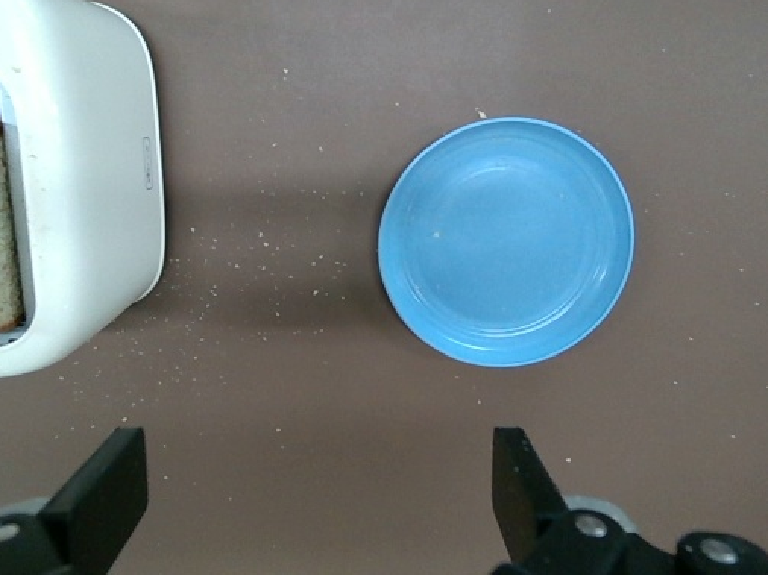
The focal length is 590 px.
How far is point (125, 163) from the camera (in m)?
0.374
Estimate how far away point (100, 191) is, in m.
0.339
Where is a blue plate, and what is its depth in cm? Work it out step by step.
Position in the image: (507, 240)
Edges: (415, 333), (597, 151)
Size in pixels = √((597 - 415)² + (333 - 151)²) = 257 px
Physical size ≈ 19.8 cm
Distance = focal length × physical size / size in pixels = 590 × 19.8 / 257 = 45.5 cm
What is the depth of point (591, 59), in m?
0.455
